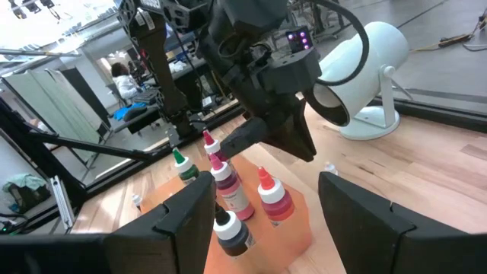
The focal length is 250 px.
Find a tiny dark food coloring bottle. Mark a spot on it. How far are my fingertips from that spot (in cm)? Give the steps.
Where the fingertips would meet: pixel (268, 181), depth ≈ 10.9 cm
Tiny dark food coloring bottle: pixel (236, 239), depth ≈ 24.9 cm
Forward = object depth - fingertip depth = 24.9 - 10.9 = 14.0 cm
Right of the fingertips ≈ -1.9 cm
Down from the fingertips ≈ 8.2 cm
Straight-line distance = √(forward² + right² + down²) = √(14.0² + (-1.9)² + 8.2²) = 16.3 cm
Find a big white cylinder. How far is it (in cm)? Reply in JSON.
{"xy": [351, 95], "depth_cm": 35.6}
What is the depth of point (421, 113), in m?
0.410
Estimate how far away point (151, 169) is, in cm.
72.5
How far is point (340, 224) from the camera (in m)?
0.087
